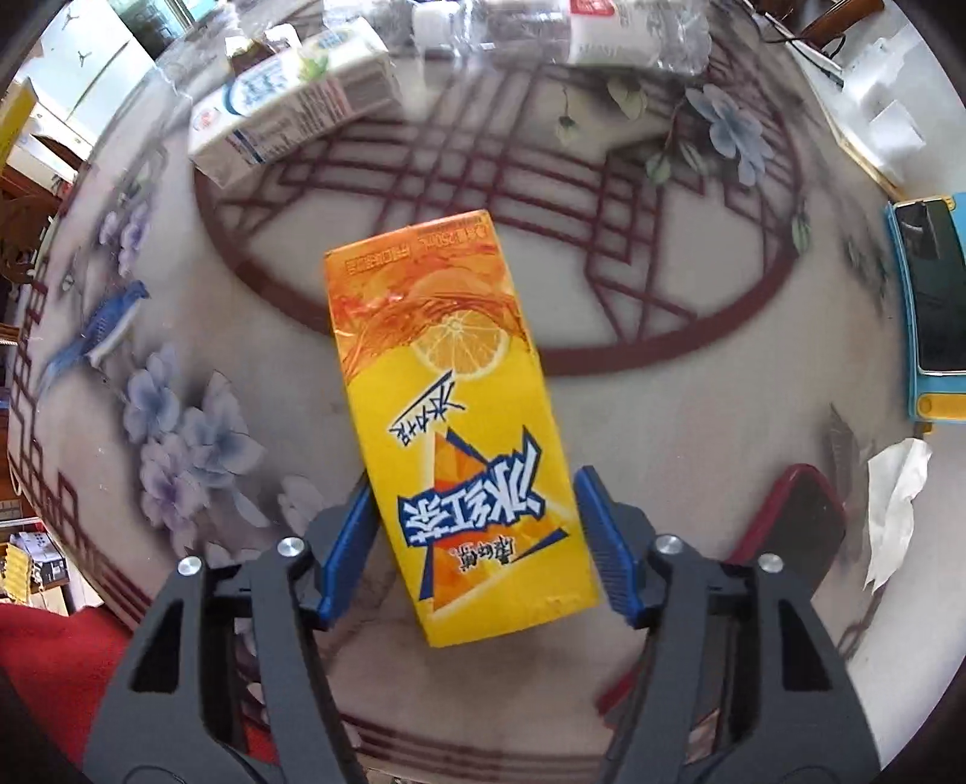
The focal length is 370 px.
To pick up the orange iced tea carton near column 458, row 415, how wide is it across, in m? approx. 0.056 m
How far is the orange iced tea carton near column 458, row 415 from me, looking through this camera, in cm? approx. 10.2 cm
